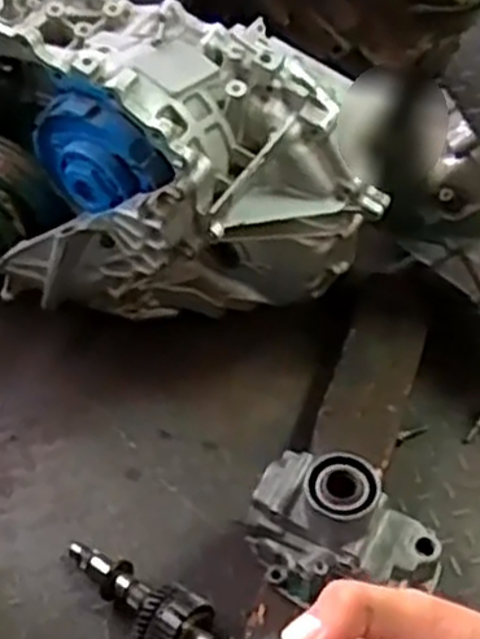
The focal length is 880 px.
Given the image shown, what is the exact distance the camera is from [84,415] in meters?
1.037

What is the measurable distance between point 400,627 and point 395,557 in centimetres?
45.0

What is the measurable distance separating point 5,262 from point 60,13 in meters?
0.263

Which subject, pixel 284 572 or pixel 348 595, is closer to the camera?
pixel 348 595

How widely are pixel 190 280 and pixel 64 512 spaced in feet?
1.020

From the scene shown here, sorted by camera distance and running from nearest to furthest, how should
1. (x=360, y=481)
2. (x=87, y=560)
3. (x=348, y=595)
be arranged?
(x=348, y=595) → (x=360, y=481) → (x=87, y=560)

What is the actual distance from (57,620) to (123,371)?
1.072ft

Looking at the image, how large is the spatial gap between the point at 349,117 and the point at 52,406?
0.470m

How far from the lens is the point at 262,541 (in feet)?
2.726

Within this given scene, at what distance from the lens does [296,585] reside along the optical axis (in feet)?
2.694

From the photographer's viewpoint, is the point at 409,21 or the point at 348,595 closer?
the point at 348,595

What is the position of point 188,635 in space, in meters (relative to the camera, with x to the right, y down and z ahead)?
(-0.047, 0.294, 0.804)

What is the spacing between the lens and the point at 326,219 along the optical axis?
92.5 cm

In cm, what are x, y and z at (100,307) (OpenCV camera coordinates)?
(-17.5, -1.5, 110.1)

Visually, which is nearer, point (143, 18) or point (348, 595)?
point (348, 595)

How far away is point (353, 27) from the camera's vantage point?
119.6 centimetres

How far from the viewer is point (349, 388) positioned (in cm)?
98.1

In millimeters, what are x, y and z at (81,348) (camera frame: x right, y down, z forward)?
(-197, 35, 1085)

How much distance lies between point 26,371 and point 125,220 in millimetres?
320

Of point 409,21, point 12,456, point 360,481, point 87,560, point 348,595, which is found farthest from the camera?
point 409,21

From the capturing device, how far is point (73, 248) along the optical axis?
92.3 cm

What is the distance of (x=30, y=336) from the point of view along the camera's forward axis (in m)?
1.084

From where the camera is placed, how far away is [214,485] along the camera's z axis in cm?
95.8
